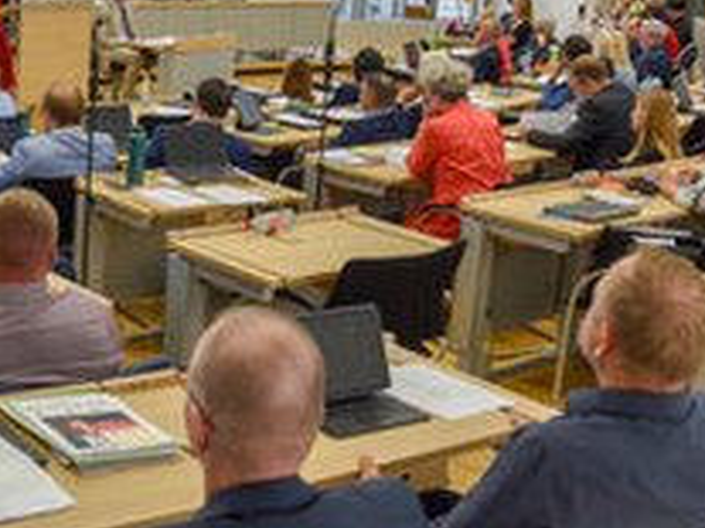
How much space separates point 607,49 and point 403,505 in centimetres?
998

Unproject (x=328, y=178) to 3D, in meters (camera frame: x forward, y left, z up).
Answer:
(7.90, 0.13, 0.44)

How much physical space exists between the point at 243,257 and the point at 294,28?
12.0m

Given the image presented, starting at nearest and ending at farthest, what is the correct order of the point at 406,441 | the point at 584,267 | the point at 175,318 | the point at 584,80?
the point at 406,441
the point at 175,318
the point at 584,267
the point at 584,80

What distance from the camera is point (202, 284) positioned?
5.89 metres

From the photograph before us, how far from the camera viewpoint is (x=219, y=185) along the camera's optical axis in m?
7.13

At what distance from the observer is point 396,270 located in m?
5.52

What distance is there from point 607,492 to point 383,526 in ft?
2.36

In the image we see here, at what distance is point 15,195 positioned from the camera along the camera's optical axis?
149 inches

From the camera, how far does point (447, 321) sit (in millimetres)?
6563

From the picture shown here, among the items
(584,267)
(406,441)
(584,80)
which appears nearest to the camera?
(406,441)

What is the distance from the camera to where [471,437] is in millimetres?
3722

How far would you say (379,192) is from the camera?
7.86 m

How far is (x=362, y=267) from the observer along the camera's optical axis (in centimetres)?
541

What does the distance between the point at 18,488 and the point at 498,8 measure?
20.2m

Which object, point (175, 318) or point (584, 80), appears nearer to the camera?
point (175, 318)

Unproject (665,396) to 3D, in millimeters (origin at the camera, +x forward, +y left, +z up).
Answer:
(3093, -612, -258)

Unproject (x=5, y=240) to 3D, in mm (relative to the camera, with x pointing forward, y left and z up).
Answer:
(3700, 849, 58)

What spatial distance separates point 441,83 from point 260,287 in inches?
84.0

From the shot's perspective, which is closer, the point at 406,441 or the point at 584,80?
the point at 406,441

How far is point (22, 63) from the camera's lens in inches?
532

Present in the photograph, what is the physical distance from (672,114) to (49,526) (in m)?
5.97
